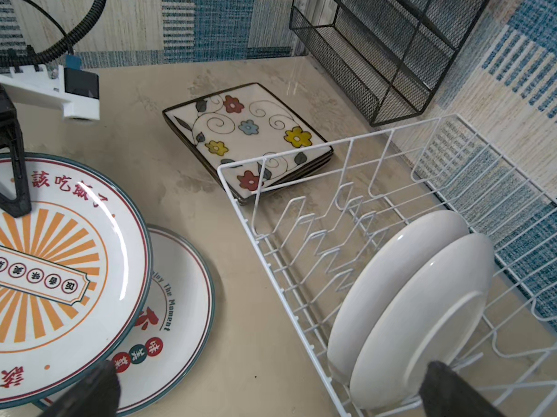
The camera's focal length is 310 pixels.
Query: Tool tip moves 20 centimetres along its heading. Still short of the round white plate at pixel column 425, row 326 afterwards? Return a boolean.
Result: false
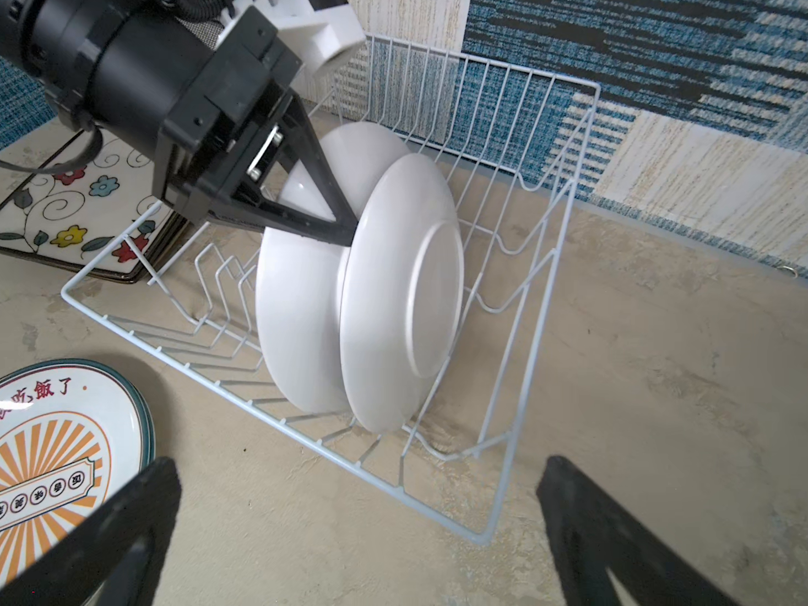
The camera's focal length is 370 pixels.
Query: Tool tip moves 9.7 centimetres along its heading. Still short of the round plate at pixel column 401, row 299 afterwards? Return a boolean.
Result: true
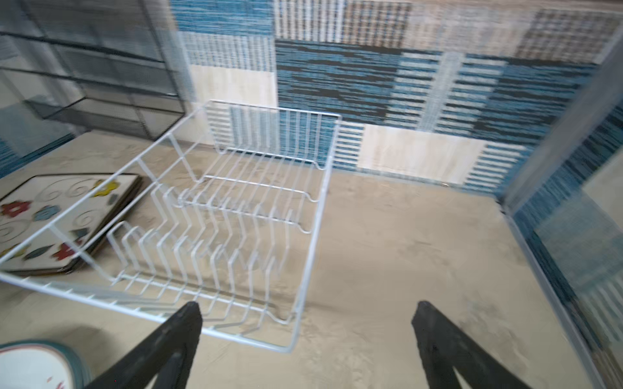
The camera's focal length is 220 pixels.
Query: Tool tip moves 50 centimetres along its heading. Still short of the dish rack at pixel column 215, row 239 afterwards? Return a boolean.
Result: false
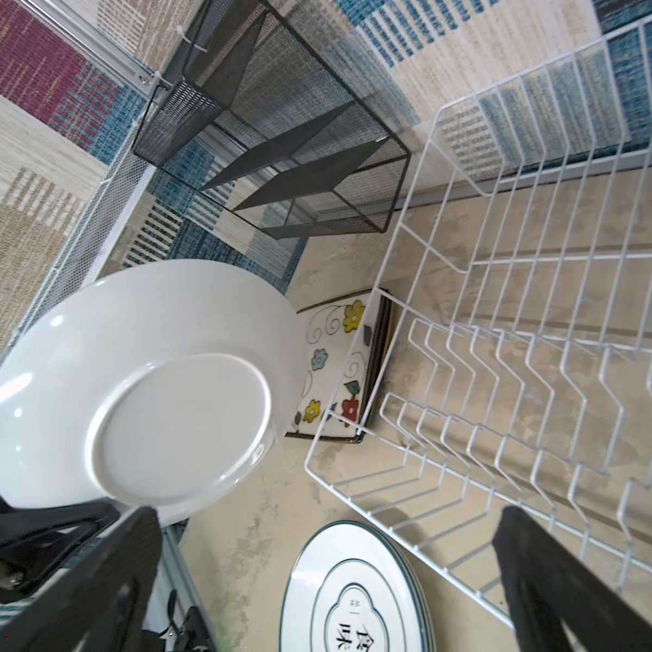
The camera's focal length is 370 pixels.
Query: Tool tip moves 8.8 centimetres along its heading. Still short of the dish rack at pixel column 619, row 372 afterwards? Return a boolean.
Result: true
